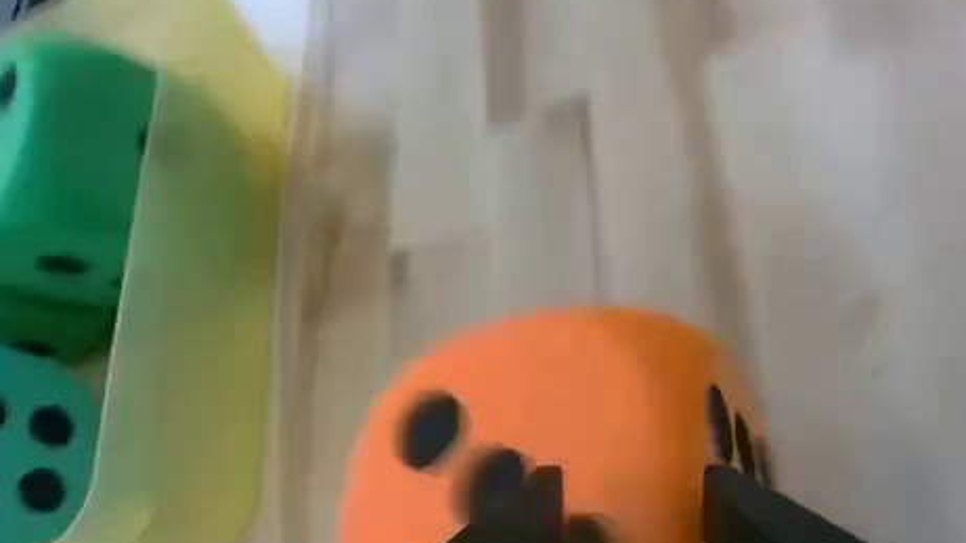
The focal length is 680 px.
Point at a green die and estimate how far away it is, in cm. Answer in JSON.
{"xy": [47, 135], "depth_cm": 22.4}
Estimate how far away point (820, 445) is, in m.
0.182
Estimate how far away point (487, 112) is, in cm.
27.1
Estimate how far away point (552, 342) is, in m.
0.123
